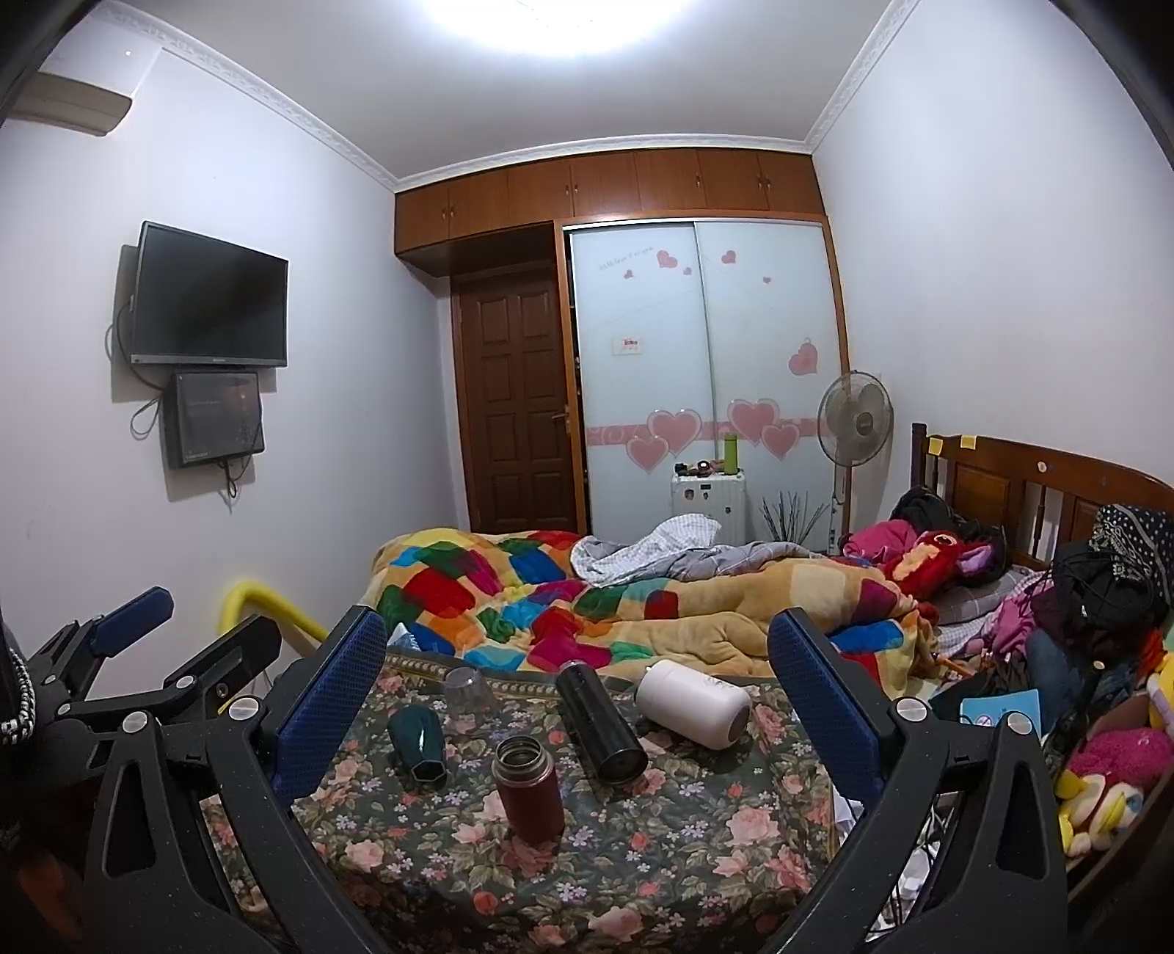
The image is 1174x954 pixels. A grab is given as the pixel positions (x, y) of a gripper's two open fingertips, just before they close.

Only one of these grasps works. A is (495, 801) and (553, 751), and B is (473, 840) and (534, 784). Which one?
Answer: A

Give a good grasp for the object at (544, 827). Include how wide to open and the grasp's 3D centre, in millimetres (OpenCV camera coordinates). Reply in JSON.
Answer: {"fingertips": [[484, 782], [565, 766]], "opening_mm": 78, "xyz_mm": [-44, 270, 360]}

